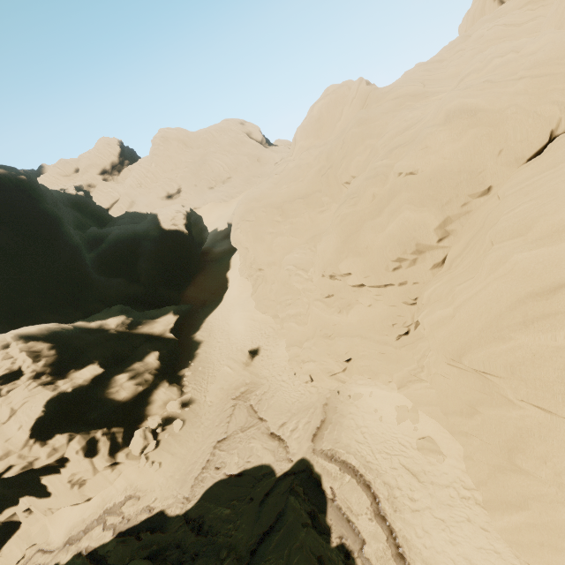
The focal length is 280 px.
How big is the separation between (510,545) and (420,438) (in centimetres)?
426

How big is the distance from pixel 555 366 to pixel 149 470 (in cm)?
2128

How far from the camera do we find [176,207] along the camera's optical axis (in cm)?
4775

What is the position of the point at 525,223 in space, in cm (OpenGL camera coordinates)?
(679, 164, -788)

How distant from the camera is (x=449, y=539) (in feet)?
33.6

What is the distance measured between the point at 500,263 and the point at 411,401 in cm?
861

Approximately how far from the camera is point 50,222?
33.5m

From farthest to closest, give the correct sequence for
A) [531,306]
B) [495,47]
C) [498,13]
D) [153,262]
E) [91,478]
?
[153,262] > [498,13] > [91,478] > [495,47] > [531,306]

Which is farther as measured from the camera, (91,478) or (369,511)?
(91,478)

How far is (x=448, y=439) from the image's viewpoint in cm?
1234

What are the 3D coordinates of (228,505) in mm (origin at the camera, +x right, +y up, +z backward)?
(-2818, -11571, -14664)

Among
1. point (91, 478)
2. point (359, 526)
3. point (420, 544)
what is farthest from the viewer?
point (91, 478)

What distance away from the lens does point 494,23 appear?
62.9 feet

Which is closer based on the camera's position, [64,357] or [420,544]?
[420,544]

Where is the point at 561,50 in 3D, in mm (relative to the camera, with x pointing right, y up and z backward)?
(10007, 8299, -10117)

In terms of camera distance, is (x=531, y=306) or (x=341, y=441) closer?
(x=531, y=306)

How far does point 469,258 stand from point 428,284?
237 centimetres

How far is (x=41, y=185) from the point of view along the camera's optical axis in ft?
135

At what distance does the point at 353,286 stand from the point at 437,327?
721cm

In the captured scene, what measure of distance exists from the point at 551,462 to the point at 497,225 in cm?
678

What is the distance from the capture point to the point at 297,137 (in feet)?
90.5

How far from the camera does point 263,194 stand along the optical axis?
27.4 m

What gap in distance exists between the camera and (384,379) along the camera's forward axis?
51.2ft
